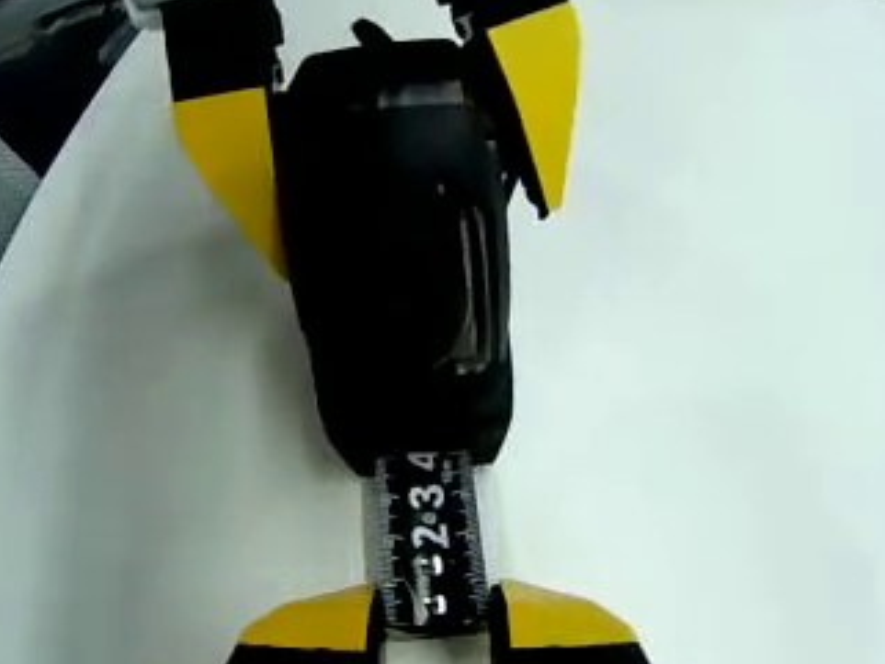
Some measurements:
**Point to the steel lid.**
I can't see the steel lid here.

